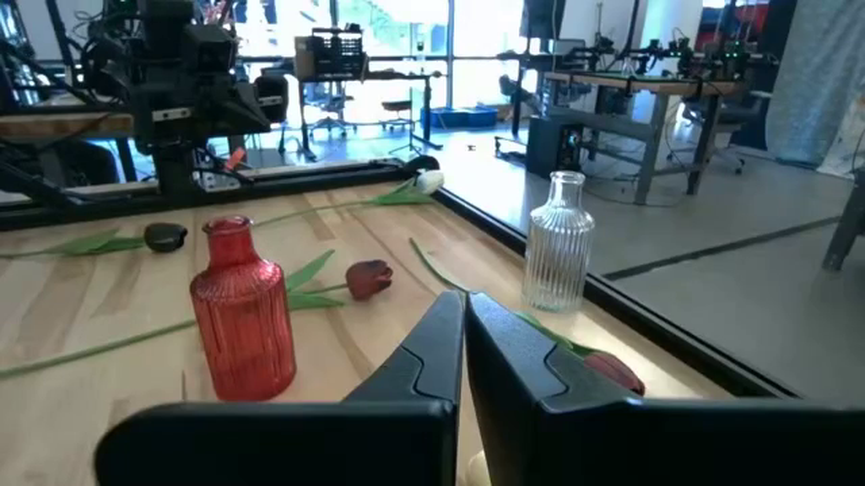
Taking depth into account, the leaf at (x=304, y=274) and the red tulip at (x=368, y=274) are 7.0 centimeters apart.
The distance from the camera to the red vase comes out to 27.5 centimeters.
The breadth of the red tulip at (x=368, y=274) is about 4.2 centimeters.
